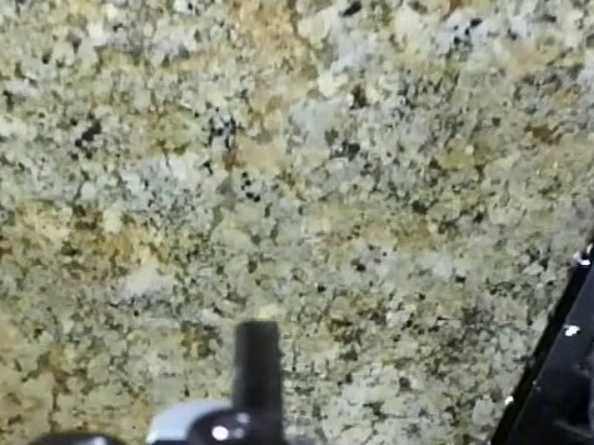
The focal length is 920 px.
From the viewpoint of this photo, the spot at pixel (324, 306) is 642 mm away.
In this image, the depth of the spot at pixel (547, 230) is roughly 622 mm.
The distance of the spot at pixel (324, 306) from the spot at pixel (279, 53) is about 181 mm.
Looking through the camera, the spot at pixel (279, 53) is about 566 mm away.
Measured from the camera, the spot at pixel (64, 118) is 578 mm away.
